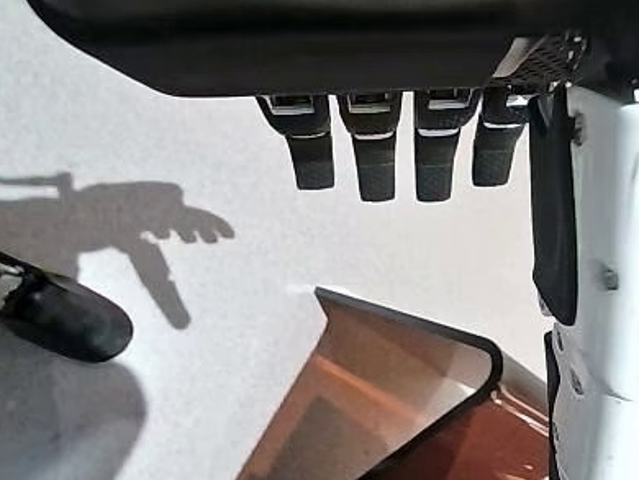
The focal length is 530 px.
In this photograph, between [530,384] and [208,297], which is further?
[208,297]

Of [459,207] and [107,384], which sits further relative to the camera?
[459,207]

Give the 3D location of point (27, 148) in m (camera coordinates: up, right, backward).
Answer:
(0.086, -0.268, -0.545)

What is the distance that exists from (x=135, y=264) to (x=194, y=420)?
0.17m

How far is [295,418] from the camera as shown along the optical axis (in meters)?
0.63

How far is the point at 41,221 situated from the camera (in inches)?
21.36

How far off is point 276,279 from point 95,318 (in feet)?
0.63

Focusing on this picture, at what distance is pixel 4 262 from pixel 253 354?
0.25m

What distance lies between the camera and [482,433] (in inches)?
13.68

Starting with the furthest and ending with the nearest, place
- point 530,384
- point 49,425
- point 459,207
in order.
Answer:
point 459,207, point 49,425, point 530,384

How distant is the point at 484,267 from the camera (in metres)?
0.80

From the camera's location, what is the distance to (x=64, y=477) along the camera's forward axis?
0.52m

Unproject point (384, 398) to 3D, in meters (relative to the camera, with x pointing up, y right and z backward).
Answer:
(-0.205, 0.084, -0.685)

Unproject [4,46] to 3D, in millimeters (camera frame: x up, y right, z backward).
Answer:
(181, -290, -548)

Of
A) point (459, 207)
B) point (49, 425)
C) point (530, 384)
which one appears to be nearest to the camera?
point (530, 384)

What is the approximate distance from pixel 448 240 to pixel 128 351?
0.44 meters

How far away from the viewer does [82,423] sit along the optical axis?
21.02 inches

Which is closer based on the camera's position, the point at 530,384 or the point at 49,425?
the point at 530,384

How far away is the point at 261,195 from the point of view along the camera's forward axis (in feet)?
2.12

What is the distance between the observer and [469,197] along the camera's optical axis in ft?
2.62

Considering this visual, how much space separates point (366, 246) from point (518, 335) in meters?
0.31

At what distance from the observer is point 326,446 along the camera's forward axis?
0.64 metres

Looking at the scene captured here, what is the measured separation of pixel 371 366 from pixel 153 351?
0.861ft
